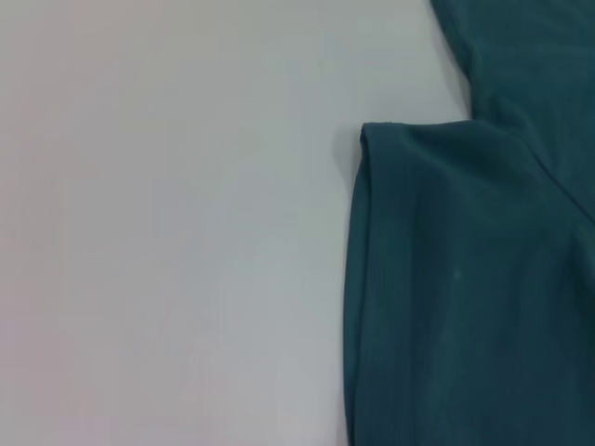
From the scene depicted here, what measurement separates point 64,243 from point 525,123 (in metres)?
0.229

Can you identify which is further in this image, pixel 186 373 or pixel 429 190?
pixel 429 190

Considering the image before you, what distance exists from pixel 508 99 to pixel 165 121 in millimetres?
178

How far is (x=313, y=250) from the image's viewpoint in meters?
0.241

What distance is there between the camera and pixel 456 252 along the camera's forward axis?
0.795ft

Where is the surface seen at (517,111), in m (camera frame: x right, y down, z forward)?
(0.118, -0.060, 0.298)

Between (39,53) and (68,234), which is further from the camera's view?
(39,53)

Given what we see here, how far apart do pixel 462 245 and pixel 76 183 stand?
167 millimetres

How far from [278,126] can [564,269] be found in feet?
0.477

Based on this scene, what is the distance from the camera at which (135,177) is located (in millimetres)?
248

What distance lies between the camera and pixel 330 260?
240mm

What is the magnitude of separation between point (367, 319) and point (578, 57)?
0.730 feet

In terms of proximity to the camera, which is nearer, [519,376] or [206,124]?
[519,376]

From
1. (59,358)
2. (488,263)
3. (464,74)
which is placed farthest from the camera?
(464,74)

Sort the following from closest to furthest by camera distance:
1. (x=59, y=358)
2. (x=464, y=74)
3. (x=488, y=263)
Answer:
(x=59, y=358) < (x=488, y=263) < (x=464, y=74)

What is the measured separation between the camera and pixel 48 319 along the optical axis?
0.210 meters

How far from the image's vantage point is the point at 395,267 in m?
0.236

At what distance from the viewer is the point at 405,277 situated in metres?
0.234

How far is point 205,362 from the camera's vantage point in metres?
0.209

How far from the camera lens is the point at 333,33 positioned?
31.8 cm

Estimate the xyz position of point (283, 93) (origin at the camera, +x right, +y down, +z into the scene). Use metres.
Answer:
(-0.004, -0.068, 0.289)

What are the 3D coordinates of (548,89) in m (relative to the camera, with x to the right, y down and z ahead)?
(0.141, -0.075, 0.314)

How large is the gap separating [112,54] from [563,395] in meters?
0.256
